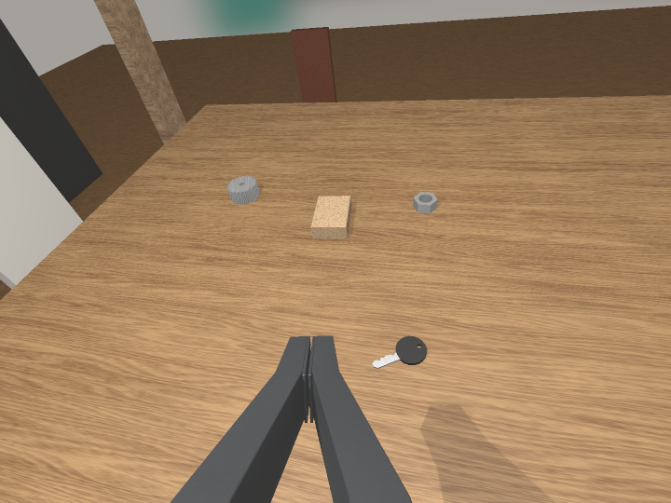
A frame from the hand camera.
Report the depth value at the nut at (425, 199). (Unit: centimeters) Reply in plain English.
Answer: The nut at (425, 199) lies at roughly 45.9 centimeters from the camera.
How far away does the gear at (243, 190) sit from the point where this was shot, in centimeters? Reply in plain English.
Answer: Along the camera's viewing axis, the gear at (243, 190) is 49.3 centimeters out.
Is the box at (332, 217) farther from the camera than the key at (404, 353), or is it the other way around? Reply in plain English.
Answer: Of the pair the box at (332, 217) and the key at (404, 353), the one farther out is the box.
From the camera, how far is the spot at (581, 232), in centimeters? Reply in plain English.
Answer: In this image, the depth of the spot at (581, 232) is roughly 39.7 centimeters.
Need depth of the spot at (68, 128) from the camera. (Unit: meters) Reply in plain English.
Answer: The camera is separated from the spot at (68, 128) by 2.174 meters.
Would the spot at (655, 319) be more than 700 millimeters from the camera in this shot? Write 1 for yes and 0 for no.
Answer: 0
